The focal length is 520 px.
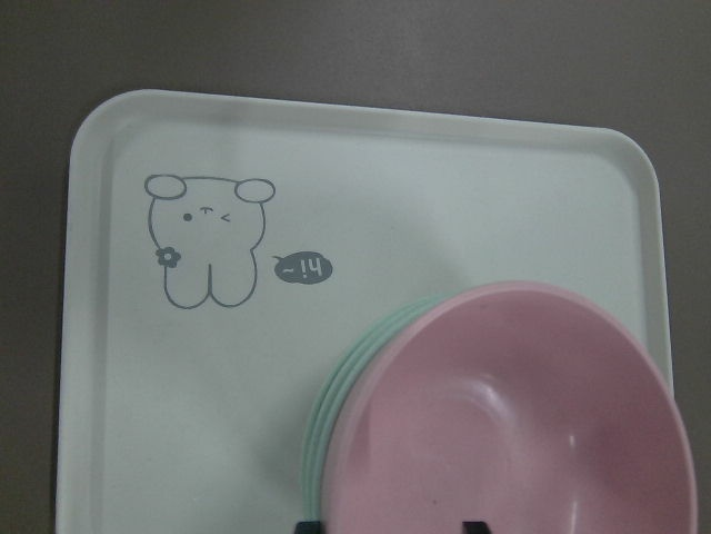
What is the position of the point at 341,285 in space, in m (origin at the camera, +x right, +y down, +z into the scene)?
(-0.007, 0.008, 0.256)

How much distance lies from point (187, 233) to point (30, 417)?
102 millimetres

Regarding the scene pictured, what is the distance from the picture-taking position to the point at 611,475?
0.801 ft

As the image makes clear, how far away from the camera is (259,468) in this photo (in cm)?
23.8

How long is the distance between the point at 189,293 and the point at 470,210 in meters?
0.150

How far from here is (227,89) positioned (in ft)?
0.832

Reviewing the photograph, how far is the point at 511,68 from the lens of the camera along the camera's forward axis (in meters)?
0.294

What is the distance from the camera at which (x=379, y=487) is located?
8.76 inches

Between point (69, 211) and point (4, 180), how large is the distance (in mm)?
35

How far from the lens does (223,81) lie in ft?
0.833

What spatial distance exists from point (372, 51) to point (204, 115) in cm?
9.5

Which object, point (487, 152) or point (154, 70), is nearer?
point (154, 70)

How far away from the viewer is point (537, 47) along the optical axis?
11.80 inches

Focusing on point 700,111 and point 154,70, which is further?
point 700,111

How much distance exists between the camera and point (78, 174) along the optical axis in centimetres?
22.3

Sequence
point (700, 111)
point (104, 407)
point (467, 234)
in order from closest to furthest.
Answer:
point (104, 407), point (467, 234), point (700, 111)

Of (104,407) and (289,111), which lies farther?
(289,111)

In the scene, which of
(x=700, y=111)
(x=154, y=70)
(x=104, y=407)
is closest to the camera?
(x=104, y=407)

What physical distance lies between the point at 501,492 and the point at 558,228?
0.470ft

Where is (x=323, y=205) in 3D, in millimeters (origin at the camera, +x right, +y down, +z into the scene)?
(-16, -32, 258)

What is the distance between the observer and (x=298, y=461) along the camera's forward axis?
0.797ft

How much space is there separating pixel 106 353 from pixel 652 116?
33.1 centimetres

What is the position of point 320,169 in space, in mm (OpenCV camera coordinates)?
(-18, -50, 260)
